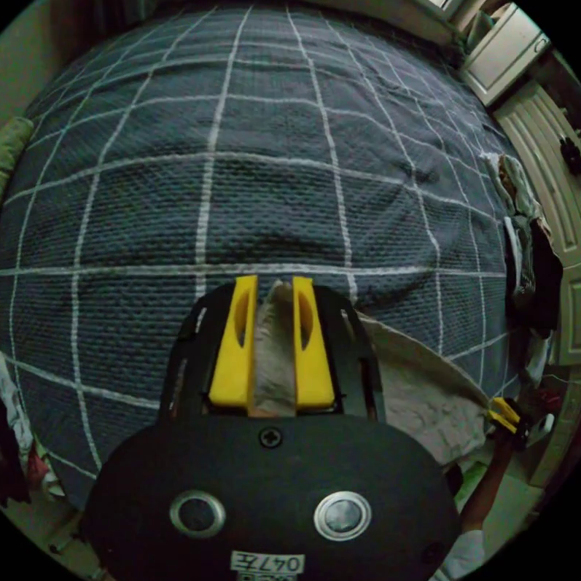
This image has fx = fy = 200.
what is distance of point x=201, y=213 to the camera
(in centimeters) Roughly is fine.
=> Approximately 25 centimeters.
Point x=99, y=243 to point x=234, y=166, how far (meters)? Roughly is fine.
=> 0.24 meters
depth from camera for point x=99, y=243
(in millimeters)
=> About 213 millimeters from the camera.
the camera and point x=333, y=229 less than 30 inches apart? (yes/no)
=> yes
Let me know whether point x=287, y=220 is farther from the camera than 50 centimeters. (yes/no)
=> no
